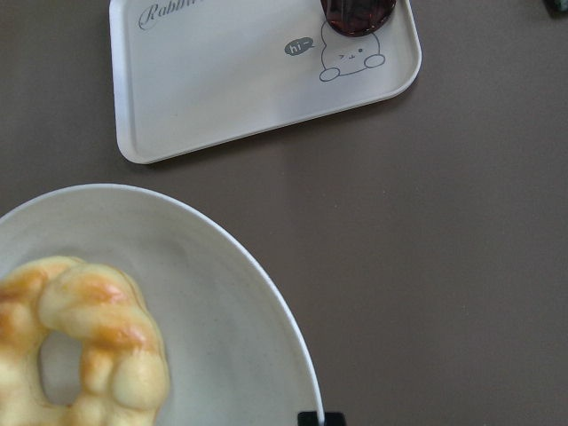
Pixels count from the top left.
How much distance separates the camera from point (476, 240)? Answer: Measured from the camera, point (476, 240) is 318 mm away.
In terms of distance to the camera, which is greater: point (48, 406) or point (553, 373)? Answer: Of point (48, 406) and point (553, 373), the one sitting further away is point (553, 373).
what is distance of point (398, 399) to the camera Answer: By my estimate, point (398, 399) is 317 mm from the camera.
Tell me the distance from the viewpoint to point (356, 165). Answer: From where the picture was taken, point (356, 165) is about 356 mm away.
Estimate depth: point (353, 130). Answer: The camera is separated from point (353, 130) by 362 mm.
Does point (474, 25) lie beyond 220 mm of the camera? Answer: yep
